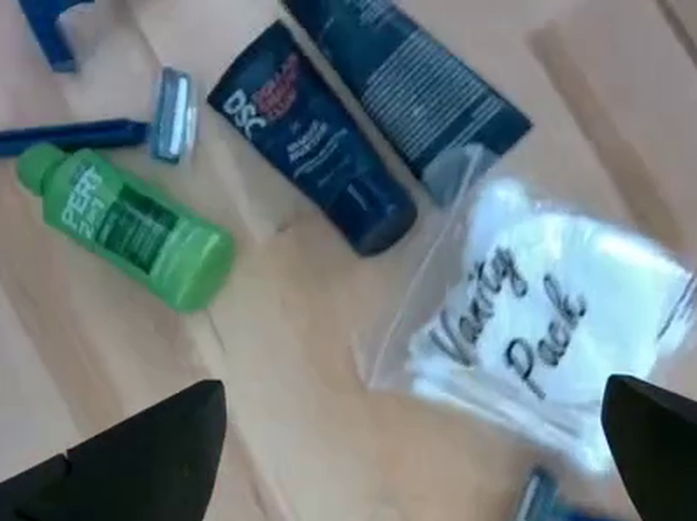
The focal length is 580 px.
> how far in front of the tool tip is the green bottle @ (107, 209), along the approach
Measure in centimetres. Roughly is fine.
13 cm
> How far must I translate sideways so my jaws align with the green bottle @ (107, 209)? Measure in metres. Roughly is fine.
left: 0.12 m
